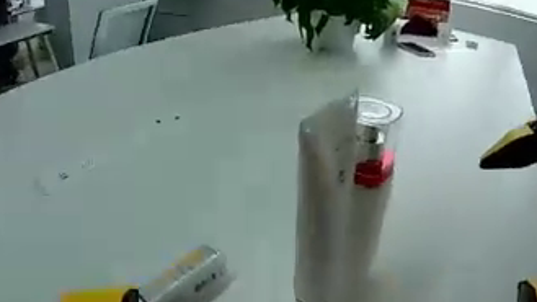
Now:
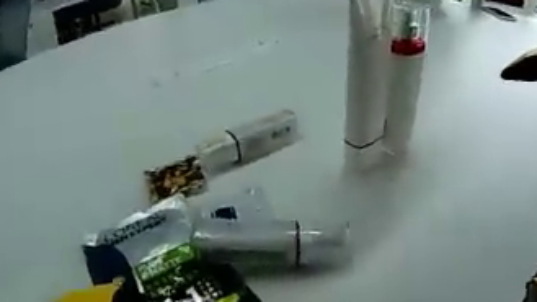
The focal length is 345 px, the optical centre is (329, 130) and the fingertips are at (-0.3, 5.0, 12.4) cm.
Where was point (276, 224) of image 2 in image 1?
out of view
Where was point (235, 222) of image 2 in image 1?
out of view
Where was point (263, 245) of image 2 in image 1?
out of view
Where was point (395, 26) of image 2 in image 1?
[358, 148]
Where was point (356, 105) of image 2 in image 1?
[311, 261]
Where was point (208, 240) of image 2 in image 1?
out of view
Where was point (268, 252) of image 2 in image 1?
out of view
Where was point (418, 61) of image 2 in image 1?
[385, 187]
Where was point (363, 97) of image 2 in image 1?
[321, 253]
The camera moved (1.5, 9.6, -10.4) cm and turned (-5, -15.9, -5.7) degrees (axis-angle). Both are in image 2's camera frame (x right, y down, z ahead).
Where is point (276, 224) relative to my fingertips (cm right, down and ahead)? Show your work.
Same point in image 1: out of view, so can't triangulate
Depth by eye ≈ 25.7 cm
Right of the camera ≈ -4.1 cm
Down from the camera ≈ 7.2 cm
Offset = (right, down, depth) - fingertips = (-4.1, 7.2, 25.7) - (-0.3, 5.0, 12.4) = (-3.8, 2.2, 13.3) cm
Between the fingers? no
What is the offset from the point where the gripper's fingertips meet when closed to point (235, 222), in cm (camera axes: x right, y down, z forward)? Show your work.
Same point in image 1: out of view, so can't triangulate
Depth by eye ≈ 25.6 cm
Right of the camera ≈ -7.3 cm
Down from the camera ≈ 7.2 cm
Offset = (right, down, depth) - fingertips = (-7.3, 7.2, 25.6) - (-0.3, 5.0, 12.4) = (-7.0, 2.2, 13.2) cm
Between the fingers? no
